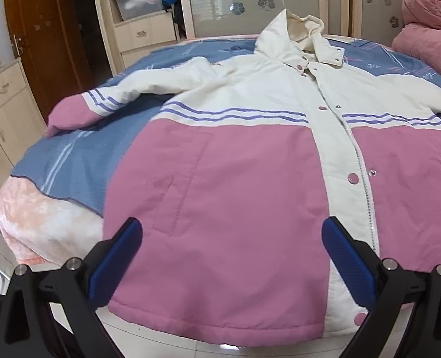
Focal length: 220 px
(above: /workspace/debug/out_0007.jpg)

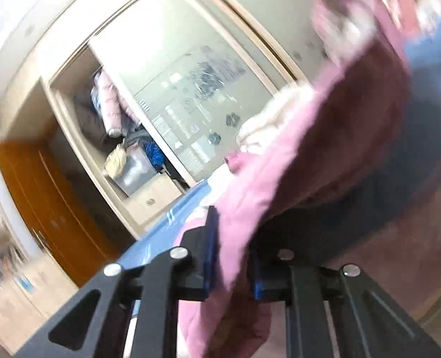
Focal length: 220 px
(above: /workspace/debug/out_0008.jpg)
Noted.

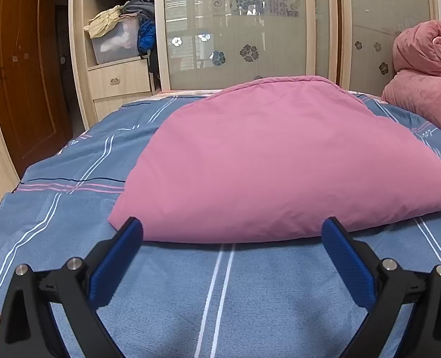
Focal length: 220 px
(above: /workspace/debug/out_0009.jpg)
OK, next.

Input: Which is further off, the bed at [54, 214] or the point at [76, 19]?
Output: The point at [76, 19].
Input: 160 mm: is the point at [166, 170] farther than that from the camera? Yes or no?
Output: Yes.
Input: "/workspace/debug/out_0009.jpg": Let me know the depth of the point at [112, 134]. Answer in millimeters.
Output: ~519 mm.
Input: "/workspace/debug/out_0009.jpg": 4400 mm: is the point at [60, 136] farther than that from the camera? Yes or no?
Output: No.
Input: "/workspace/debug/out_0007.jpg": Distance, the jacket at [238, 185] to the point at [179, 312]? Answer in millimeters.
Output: ~138 mm.
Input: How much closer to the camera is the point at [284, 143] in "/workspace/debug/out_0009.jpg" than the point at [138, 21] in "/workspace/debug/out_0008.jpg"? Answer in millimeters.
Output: 948 mm.
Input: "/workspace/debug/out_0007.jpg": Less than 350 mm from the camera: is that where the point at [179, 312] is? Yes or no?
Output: Yes.
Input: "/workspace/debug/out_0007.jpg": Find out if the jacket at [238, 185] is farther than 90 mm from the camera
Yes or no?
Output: Yes.
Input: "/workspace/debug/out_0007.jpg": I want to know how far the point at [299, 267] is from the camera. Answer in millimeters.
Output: ~176 mm.
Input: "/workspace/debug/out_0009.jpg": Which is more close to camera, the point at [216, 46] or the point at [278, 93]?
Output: The point at [278, 93].
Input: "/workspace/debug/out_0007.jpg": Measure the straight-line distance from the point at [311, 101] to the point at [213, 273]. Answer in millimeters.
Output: ~329 mm.
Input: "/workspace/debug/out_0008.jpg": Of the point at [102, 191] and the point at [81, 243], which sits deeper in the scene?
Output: The point at [81, 243].
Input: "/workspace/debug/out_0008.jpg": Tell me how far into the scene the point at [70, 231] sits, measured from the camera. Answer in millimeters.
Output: ~1731 mm.
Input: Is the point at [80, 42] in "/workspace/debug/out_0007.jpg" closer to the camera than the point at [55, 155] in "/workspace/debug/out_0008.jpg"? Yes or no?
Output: Yes.
